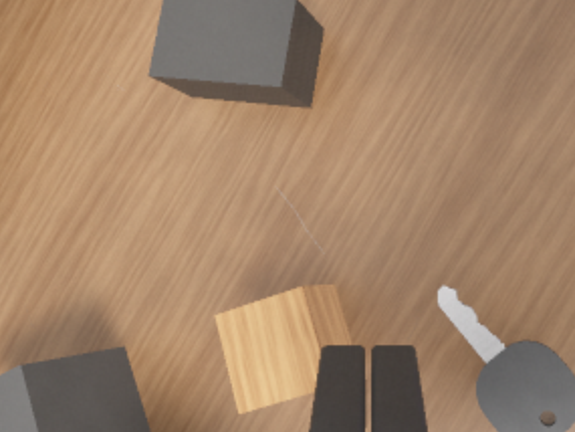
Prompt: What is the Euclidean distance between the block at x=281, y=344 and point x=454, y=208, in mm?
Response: ~60 millimetres

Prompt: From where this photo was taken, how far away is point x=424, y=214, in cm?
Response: 17.0 centimetres from the camera.

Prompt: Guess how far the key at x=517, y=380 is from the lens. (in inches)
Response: Maybe 6.0 inches.

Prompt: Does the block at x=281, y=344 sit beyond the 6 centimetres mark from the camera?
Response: yes

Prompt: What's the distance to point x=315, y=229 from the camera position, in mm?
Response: The depth is 183 millimetres.

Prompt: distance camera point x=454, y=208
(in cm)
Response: Its depth is about 16.7 centimetres.

